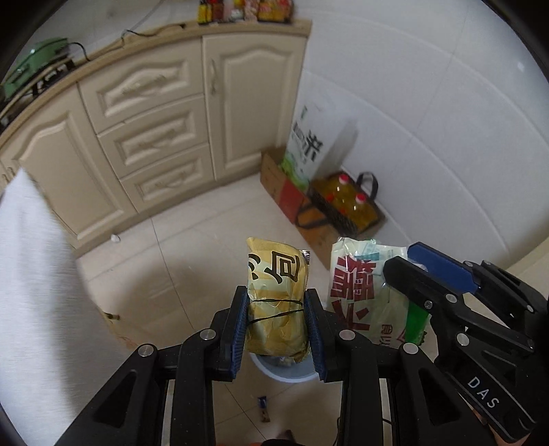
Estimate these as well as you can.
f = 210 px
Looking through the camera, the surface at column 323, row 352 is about 6.8 centimetres away.
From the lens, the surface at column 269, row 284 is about 10.5 centimetres away.
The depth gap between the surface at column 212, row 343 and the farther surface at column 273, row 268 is 4.2 centimetres.
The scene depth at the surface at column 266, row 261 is 11.1 centimetres.
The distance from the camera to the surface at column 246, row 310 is 9.7 centimetres.
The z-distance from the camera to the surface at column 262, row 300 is 10.1 centimetres.
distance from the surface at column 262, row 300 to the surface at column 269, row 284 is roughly 0.9 centimetres
